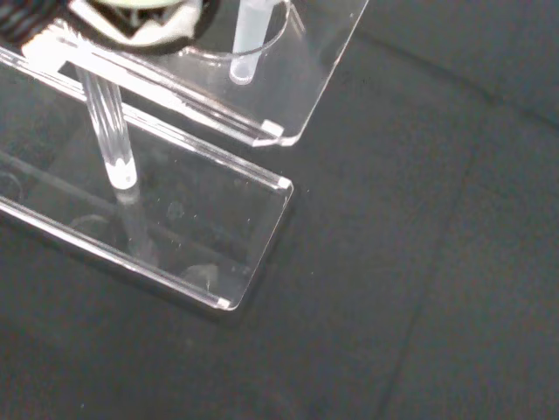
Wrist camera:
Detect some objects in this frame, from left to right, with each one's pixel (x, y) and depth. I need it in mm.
1. clear acrylic rack: [98, 173], 342 mm
2. translucent plastic tube: [103, 97], 250 mm
3. translucent plastic tube: [254, 16], 172 mm

